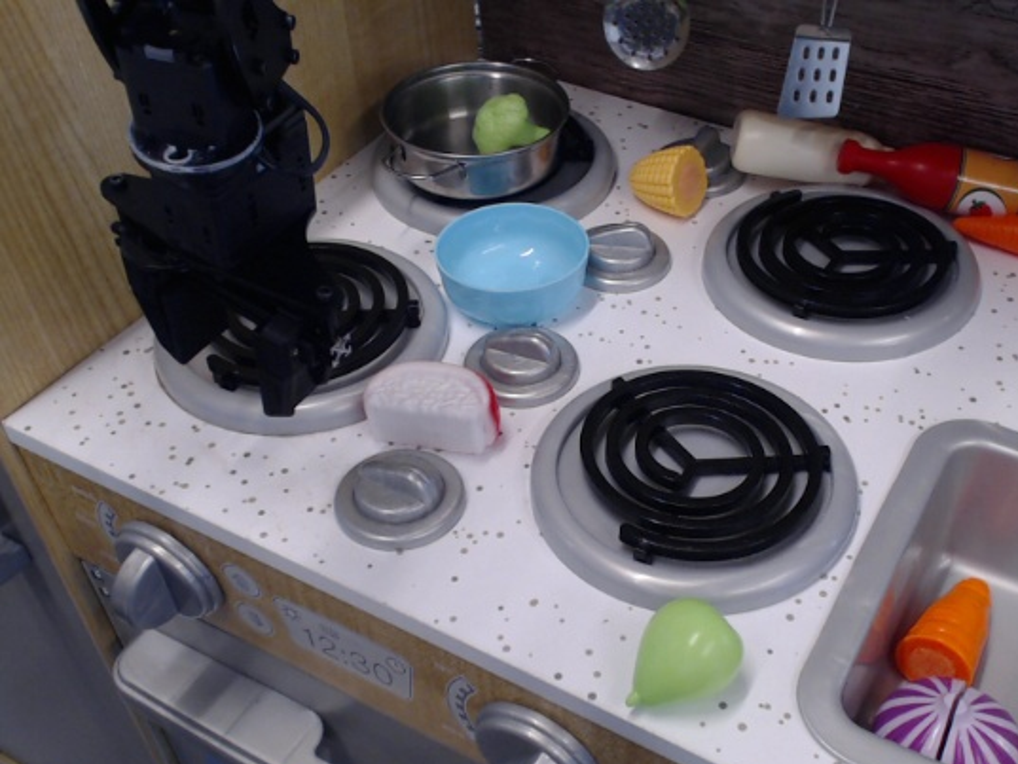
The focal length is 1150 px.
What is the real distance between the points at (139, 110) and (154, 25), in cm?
2.6
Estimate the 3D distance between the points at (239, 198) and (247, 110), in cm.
2.7
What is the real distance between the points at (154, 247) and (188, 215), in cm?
4.5
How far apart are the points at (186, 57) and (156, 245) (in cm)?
10.0
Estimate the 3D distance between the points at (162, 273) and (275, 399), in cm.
5.9
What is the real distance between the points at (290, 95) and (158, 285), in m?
0.088
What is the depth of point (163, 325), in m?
0.424
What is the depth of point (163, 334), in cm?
43.0
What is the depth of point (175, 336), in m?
0.433
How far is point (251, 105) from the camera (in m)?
0.346
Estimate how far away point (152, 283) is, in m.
0.408
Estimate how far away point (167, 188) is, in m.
0.366
